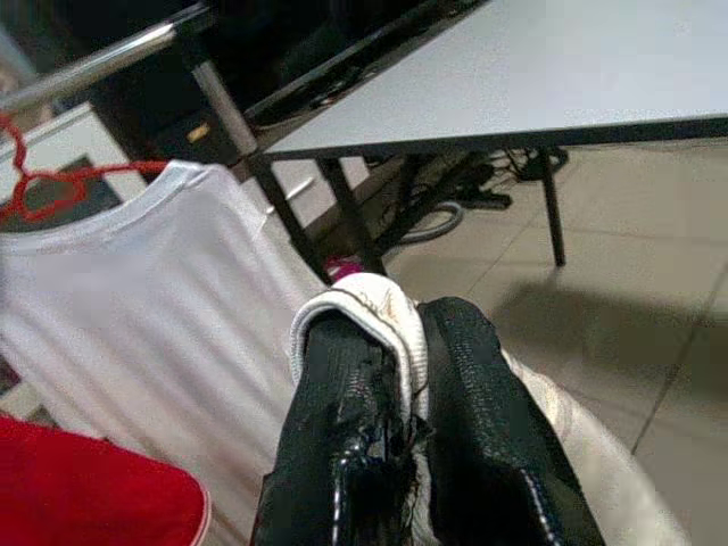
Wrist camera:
Input: How far back from the lens is pixel (110, 356)?
Output: 21.1 inches.
Input: If I'm looking through this camera, how far away is pixel (188, 175)?
Output: 17.3 inches.
Input: What's the distance to pixel (254, 237) from the camera position?
Output: 18.4 inches.
Input: What depth would a depth sensor at the camera report for pixel (380, 319)?
Output: 3.0 inches.
Input: nearer the camera? pixel (154, 386) or pixel (383, 366)
Output: Pixel (383, 366).
Input: Give the 3D distance separating pixel (110, 356) and pixel (254, 237).
Output: 9.4 inches.
Input: Can you tell how far pixel (680, 365) is from the camera?
Output: 34.9 inches.
